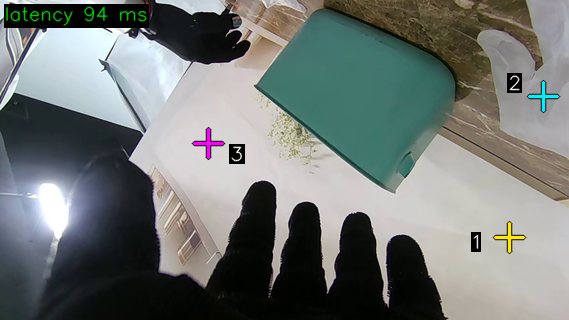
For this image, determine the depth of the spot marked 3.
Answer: Approx. 37.3 inches
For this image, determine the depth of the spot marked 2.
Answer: Approx. 7.7 inches
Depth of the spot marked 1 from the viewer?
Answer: Approx. 17.9 inches
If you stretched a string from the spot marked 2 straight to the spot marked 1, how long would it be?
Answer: Approx. 15.0 inches
